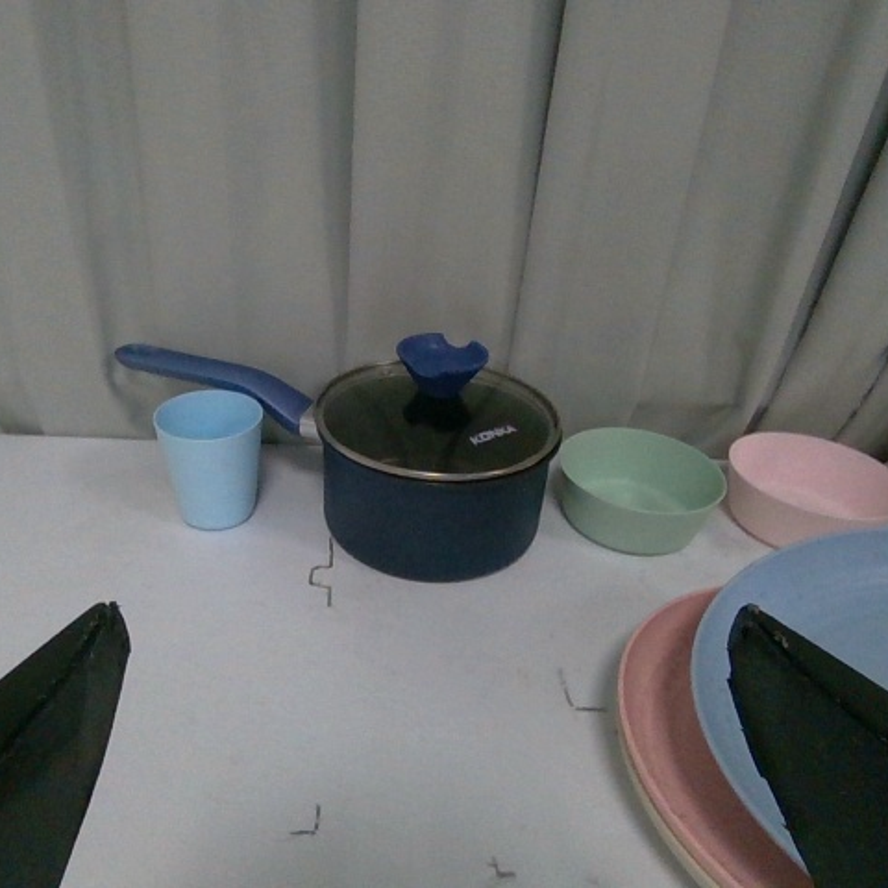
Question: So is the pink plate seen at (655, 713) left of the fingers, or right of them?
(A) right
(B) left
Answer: A

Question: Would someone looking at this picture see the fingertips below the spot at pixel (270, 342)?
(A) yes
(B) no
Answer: A

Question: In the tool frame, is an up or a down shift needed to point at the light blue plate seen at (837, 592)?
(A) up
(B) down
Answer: B

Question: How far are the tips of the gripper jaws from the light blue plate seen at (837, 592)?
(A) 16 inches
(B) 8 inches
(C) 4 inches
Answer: A

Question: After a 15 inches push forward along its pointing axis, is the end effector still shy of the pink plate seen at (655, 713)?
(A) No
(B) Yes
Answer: A

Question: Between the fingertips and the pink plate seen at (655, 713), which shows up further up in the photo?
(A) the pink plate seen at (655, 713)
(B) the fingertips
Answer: B

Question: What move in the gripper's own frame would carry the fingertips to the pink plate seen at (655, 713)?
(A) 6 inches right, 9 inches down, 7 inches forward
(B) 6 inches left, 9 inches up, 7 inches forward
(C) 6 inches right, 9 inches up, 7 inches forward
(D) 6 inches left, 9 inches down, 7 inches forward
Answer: A

